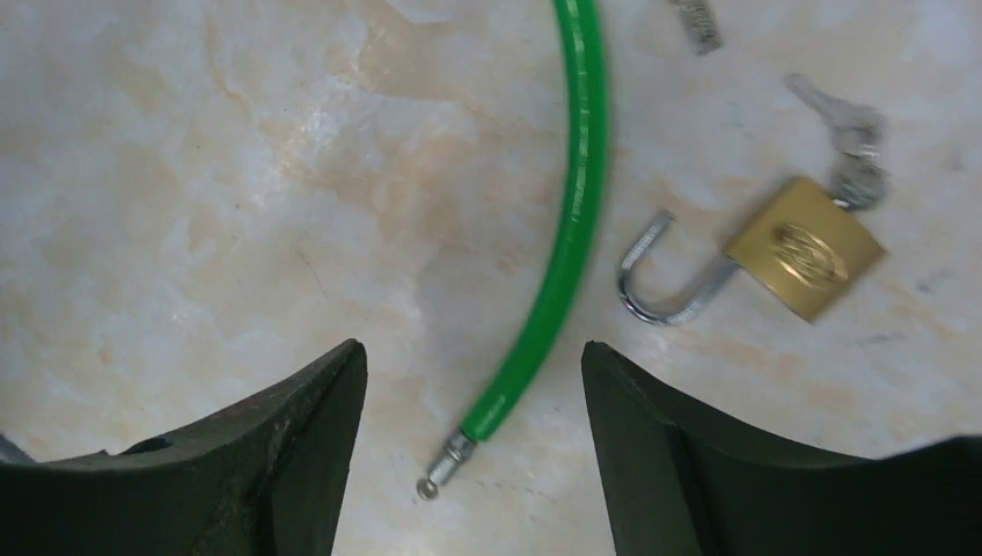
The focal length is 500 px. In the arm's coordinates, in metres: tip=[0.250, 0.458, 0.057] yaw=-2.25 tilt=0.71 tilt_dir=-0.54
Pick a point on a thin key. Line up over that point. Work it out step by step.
Thin key: pixel (857, 122)
Spot straight below the gripper: (490, 322)
Offset right in the image ≈ 0.114 m
Offset up in the image ≈ 0.069 m
Image right, in the arm's axes = (cos(yaw), sin(yaw)) = (cos(-2.25), sin(-2.25)) = (-0.628, -0.778)
Image up, in the arm's axes = (-sin(yaw), cos(yaw)) = (0.778, -0.628)
Move = offset right * image right + offset up * image up = 0.114 * (-0.628, -0.778) + 0.069 * (0.778, -0.628) = (-0.018, -0.132) m
New position = tip + move = (0.250, 0.458) + (-0.018, -0.132) = (0.232, 0.326) m
Distance to move = sqrt((-0.018)^2 + (-0.132)^2) = 0.133 m
Already lined up (within 0.02 m)? 0.133 >= 0.02, so no
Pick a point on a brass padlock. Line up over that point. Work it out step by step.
Brass padlock: pixel (806, 248)
Spot straight below the gripper: (490, 322)
Offset right in the image ≈ 0.100 m
Offset up in the image ≈ 0.031 m
Image right, in the arm's axes = (cos(yaw), sin(yaw)) = (cos(-2.25), sin(-2.25)) = (-0.628, -0.778)
Image up, in the arm's axes = (-sin(yaw), cos(yaw)) = (0.778, -0.628)
Move = offset right * image right + offset up * image up = 0.100 * (-0.628, -0.778) + 0.031 * (0.778, -0.628) = (-0.039, -0.097) m
New position = tip + move = (0.250, 0.458) + (-0.039, -0.097) = (0.211, 0.361) m
Distance to move = sqrt((-0.039)^2 + (-0.097)^2) = 0.105 m
Already lined up (within 0.02 m)? 0.105 >= 0.02, so no
